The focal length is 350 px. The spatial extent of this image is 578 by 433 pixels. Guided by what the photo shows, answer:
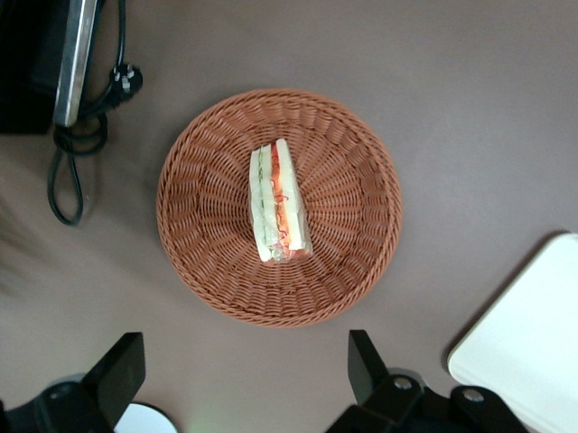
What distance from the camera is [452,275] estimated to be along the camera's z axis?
1.610 ft

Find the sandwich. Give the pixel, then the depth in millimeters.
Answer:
[278, 203], 379 millimeters

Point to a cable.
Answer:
(78, 154)

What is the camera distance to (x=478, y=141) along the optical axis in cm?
44.7

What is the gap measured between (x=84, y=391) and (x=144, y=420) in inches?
21.40

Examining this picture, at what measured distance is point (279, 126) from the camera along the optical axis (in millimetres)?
437

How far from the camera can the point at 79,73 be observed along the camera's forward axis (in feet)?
1.171

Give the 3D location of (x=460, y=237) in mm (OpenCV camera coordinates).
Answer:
(231, 23, 477)

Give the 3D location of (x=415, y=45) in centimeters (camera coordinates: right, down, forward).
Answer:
(15.1, -21.4, 42.4)

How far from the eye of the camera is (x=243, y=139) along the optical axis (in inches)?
17.41

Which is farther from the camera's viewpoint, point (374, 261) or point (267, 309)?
point (267, 309)

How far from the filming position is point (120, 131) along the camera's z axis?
456 mm

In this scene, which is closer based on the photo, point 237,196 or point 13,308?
point 237,196

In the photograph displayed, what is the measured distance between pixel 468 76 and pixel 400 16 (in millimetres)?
111

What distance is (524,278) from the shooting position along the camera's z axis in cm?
48.4

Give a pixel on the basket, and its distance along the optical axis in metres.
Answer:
[198,207], 0.468 metres

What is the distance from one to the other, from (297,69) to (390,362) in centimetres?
43.7

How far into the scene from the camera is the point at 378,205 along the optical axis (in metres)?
0.432

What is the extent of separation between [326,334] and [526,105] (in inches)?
15.91

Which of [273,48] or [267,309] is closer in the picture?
[273,48]
